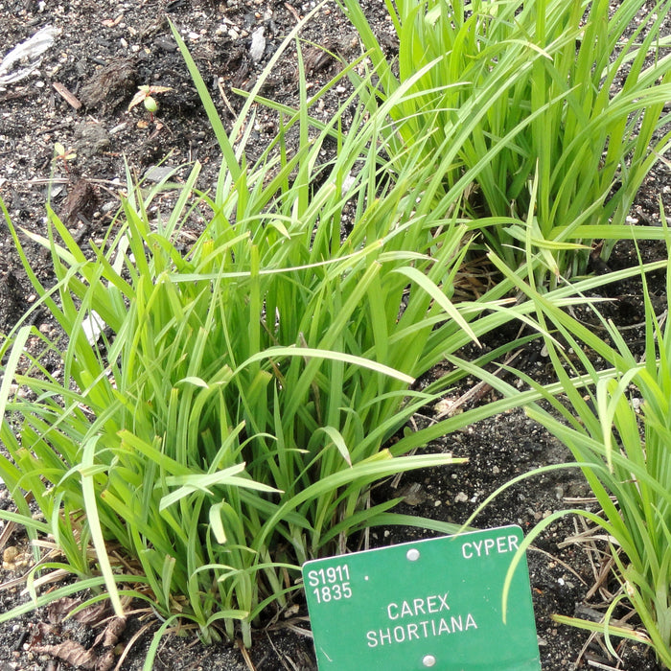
[request] does the green plant label seen at column 424, row 607 sit further than 400 millimetres away from the lens
Write 1 for yes and 0 for no.
[reply] 1
[request] How far away from the viewer does the point at column 543, row 282 sit?
[reply] 747 millimetres.
[request] In the actual world, the point at column 433, row 348 is how far from the green plant label seen at column 424, row 607?
[reply] 129 millimetres.
[request] Checking: how far is the point at column 433, row 348 from my camera right now?
[reply] 622 millimetres.
[request] Which object, the point at column 188, row 226 or the point at column 147, row 482, has more distance to the camera?
[reply] The point at column 188, row 226.
